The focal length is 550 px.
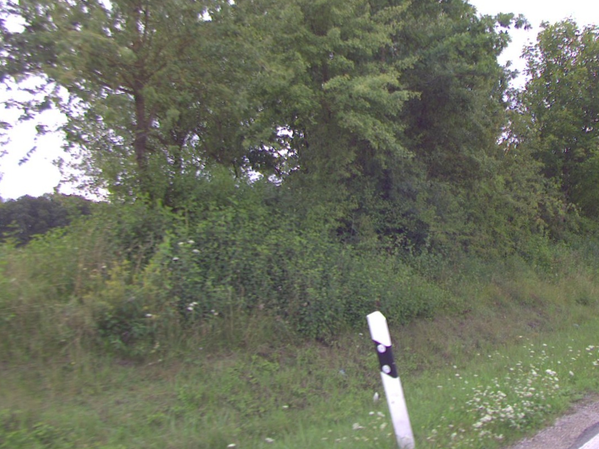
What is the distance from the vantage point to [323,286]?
8034 mm

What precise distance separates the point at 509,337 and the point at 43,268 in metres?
7.86

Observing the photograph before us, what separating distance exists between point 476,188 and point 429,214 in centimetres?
377

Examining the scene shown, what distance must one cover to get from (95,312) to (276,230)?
4170 mm

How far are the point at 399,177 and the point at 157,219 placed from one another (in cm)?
662

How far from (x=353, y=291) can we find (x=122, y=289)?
369 cm

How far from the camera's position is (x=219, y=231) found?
8601 mm

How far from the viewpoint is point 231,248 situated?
777 cm

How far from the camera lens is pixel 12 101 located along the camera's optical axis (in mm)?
7478

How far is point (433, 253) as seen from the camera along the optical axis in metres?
11.9

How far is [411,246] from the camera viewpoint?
11.9 m

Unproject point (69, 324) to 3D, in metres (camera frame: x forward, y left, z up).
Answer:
(5.84, 2.32, -0.99)

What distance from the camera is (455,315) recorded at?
408 inches

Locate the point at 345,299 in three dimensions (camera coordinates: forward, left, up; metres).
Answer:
(8.32, -0.70, -1.09)

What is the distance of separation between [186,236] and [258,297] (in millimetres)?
1361

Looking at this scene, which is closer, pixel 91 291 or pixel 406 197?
pixel 91 291

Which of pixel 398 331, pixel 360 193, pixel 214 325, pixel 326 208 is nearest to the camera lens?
pixel 214 325

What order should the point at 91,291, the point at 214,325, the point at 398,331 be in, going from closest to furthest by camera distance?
the point at 91,291 → the point at 214,325 → the point at 398,331

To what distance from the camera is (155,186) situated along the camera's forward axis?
8.91 m

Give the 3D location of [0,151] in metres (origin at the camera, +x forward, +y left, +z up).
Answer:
(8.57, 4.29, 1.01)

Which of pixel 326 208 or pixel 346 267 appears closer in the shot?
pixel 346 267

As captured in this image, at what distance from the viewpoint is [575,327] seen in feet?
38.9

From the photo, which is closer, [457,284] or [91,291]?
[91,291]
